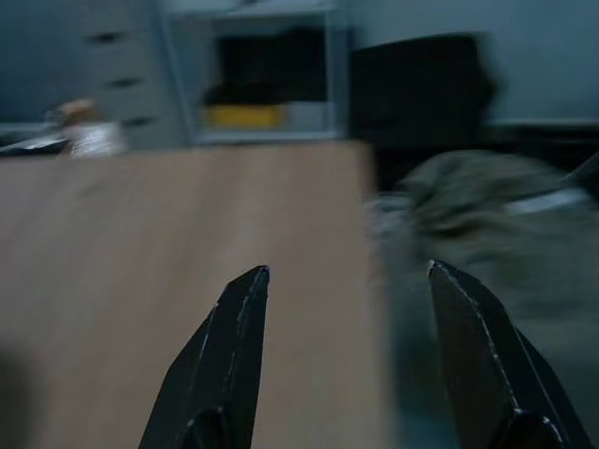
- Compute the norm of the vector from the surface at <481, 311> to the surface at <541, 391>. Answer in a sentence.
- The surface at <481, 311> and the surface at <541, 391> are 0.7 in apart.
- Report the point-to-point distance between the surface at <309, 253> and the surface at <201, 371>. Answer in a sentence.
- The actual distance between the surface at <309, 253> and the surface at <201, 371> is close to 11.0 in.
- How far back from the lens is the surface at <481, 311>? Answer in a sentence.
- The estimated depth of the surface at <481, 311> from the camera is 3.2 in.
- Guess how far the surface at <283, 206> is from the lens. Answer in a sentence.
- From where the picture was taken, the surface at <283, 206> is about 15.7 in away.
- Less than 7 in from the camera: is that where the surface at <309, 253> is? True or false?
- False
